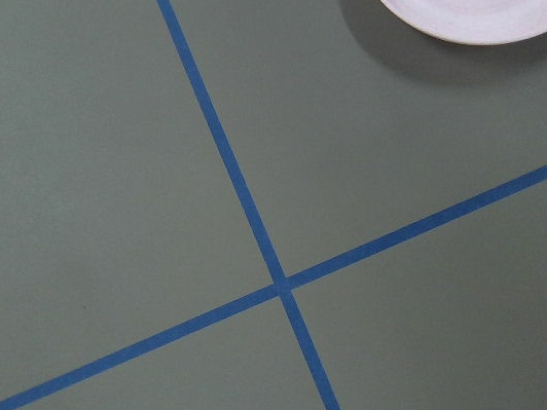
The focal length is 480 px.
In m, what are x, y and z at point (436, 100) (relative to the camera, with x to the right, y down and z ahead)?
(0.129, -0.083, 0.373)

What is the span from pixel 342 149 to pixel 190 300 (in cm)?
16.9

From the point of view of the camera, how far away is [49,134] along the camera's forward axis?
0.409m

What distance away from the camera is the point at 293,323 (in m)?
0.367

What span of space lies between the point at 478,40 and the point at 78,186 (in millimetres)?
335

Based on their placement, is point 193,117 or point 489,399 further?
point 193,117

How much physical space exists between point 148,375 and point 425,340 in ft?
0.703

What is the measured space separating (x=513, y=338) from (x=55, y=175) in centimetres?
38.4

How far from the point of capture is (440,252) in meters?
0.359

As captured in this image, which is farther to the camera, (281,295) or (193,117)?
(193,117)

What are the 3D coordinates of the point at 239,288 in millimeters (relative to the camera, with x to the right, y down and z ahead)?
(-27, 65, 375)

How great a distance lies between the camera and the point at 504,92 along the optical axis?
36.7cm

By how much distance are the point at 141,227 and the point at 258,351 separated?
0.136 metres

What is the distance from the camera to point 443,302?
0.355 m

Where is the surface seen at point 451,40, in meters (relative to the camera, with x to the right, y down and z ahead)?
(0.132, -0.122, 0.350)

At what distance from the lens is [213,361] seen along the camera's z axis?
371 mm

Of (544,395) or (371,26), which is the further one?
(371,26)

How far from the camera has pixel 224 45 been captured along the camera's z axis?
1.310 ft

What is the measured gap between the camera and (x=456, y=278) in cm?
35.6

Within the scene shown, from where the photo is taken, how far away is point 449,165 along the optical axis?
1.201 ft

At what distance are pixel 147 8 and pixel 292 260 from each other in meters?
0.248
